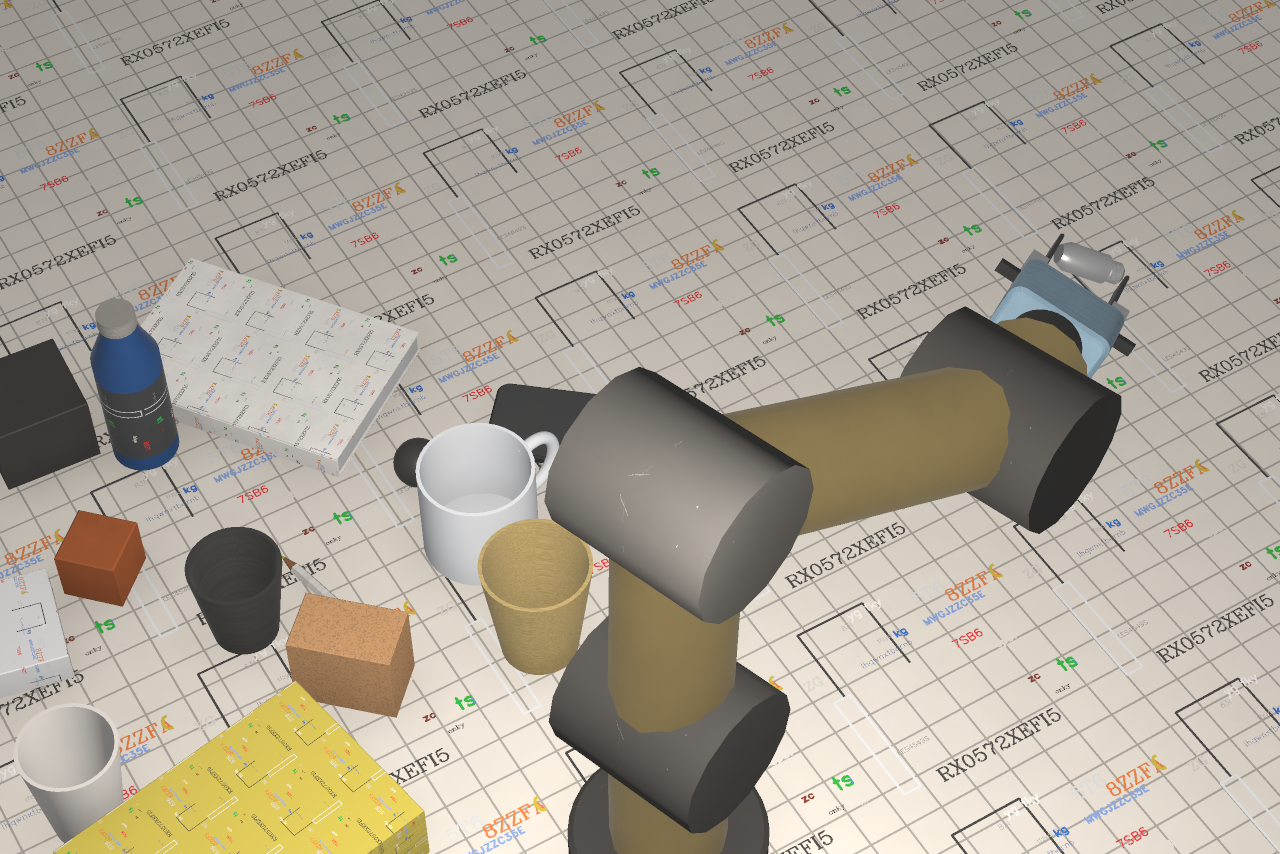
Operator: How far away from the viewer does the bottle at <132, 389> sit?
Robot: Looking through the camera, the bottle at <132, 389> is about 2.0 m away.
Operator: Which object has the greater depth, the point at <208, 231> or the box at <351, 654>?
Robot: Between the point at <208, 231> and the box at <351, 654>, the object deeper in the scene is the point at <208, 231>.
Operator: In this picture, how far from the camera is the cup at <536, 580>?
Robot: The cup at <536, 580> is at a depth of 2.0 m.
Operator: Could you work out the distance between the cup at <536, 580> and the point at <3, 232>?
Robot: Measured in 3D, the distance from the cup at <536, 580> to the point at <3, 232> is 0.6 m.
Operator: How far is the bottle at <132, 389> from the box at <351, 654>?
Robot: The distance separating the bottle at <132, 389> and the box at <351, 654> is roughly 0.3 m.
